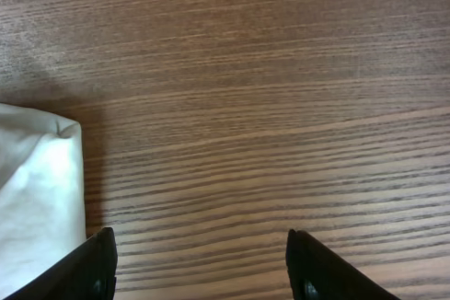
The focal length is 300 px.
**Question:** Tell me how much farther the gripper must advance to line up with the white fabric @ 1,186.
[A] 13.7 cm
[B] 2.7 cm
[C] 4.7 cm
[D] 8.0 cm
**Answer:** [D]

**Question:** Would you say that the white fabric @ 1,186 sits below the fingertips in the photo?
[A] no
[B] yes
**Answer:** [A]

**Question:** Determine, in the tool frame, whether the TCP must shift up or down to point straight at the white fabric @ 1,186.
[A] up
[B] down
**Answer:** [B]

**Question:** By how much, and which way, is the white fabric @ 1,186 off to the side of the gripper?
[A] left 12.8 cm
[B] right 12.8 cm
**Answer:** [A]

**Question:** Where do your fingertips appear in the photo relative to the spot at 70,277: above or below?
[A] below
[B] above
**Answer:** [B]

